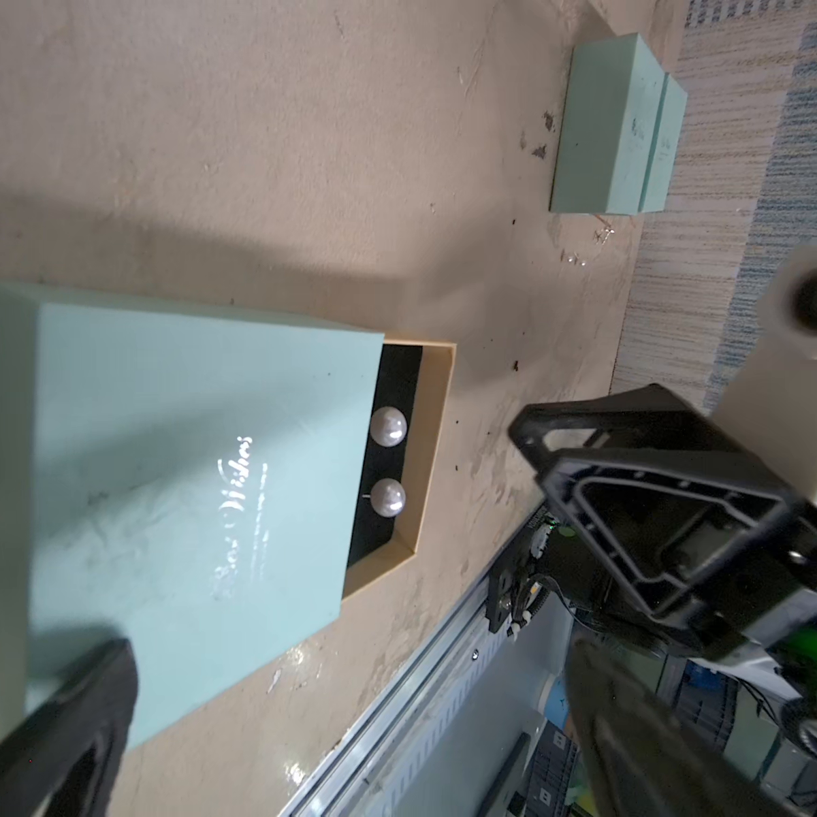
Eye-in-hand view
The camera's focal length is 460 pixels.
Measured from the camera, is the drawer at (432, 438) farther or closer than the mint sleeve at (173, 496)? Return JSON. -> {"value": "farther"}
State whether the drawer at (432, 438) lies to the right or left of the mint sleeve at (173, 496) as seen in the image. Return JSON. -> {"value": "right"}
